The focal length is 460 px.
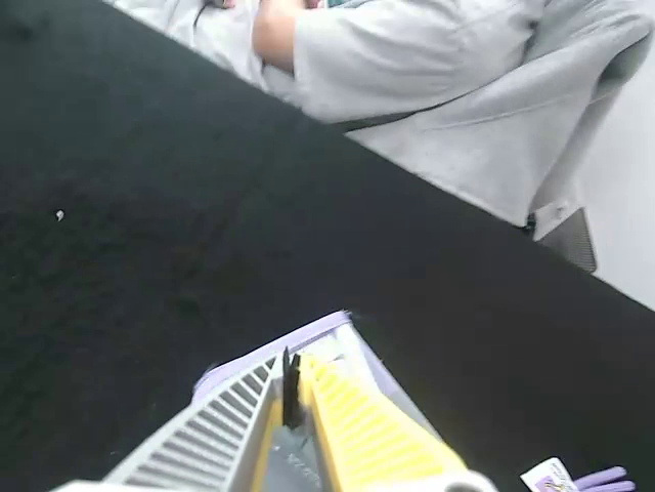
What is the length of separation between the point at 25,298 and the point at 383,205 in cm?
29.5

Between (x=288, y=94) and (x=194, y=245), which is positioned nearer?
(x=194, y=245)

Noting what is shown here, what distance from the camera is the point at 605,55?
54.4 cm

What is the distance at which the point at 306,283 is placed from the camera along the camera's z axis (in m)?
0.352

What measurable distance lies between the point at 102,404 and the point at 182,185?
171 millimetres

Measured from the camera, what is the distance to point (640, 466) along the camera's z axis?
1.239 feet

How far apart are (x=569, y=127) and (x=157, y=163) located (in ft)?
1.705

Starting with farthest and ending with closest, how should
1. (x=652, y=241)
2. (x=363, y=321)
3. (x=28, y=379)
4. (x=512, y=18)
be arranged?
1. (x=652, y=241)
2. (x=512, y=18)
3. (x=363, y=321)
4. (x=28, y=379)

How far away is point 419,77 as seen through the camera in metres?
0.571

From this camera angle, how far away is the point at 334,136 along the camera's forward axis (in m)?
0.472

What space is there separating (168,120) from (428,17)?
0.338m

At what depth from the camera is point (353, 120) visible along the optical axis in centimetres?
63.3

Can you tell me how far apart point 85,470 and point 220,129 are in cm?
28.2

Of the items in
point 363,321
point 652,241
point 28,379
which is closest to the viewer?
point 28,379

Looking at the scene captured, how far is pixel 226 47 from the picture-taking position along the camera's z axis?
704 millimetres

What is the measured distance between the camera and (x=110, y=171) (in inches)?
13.46

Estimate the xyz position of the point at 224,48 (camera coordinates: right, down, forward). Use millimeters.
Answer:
(-139, -293, 706)

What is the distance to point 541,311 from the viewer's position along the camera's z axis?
1.446ft

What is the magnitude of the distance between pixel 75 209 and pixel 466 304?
0.316m

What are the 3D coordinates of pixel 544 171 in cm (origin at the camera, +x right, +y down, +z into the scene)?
(31.2, -9.7, 63.7)

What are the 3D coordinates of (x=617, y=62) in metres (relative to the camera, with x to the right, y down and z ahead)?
(0.371, -0.222, 0.572)

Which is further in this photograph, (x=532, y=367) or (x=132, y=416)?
(x=532, y=367)

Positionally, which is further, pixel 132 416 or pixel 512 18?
pixel 512 18
